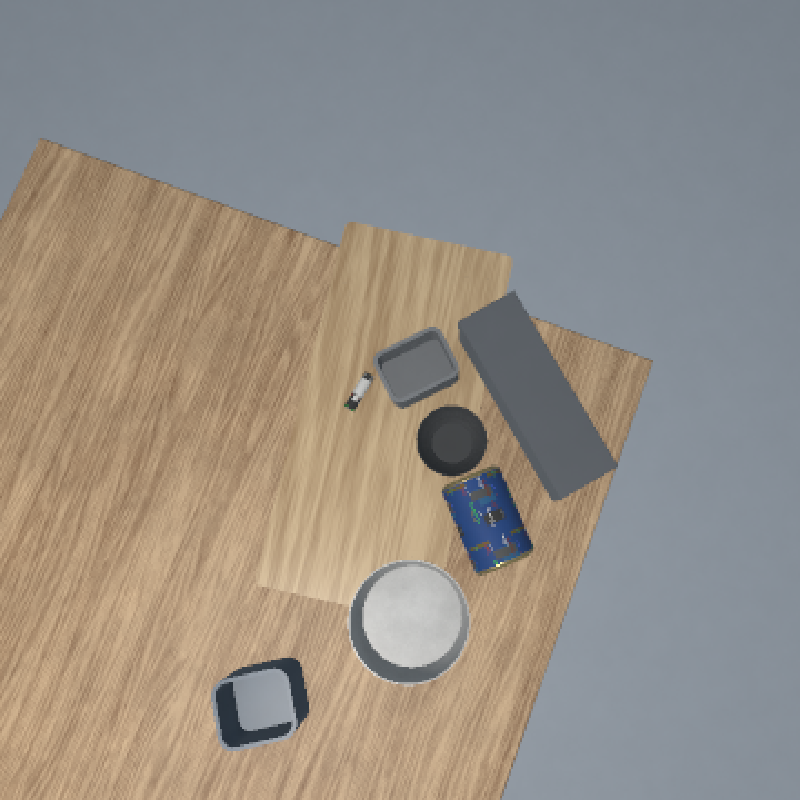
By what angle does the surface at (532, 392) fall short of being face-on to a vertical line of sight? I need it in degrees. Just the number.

0

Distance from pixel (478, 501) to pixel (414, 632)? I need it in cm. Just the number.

18.3

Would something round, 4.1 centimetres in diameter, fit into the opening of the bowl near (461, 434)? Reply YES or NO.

YES.

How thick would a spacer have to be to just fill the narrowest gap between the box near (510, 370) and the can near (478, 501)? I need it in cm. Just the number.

3.8

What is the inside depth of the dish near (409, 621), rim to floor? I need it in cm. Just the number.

5.2

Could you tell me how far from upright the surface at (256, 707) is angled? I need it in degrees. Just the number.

90

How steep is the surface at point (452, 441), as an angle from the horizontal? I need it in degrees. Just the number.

0

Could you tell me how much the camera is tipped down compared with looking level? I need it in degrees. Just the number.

80

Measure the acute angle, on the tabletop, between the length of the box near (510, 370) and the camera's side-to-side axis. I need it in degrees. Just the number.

61

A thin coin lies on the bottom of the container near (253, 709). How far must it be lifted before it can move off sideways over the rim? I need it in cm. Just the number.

6.6

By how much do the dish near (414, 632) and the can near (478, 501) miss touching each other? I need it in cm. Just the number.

2.4

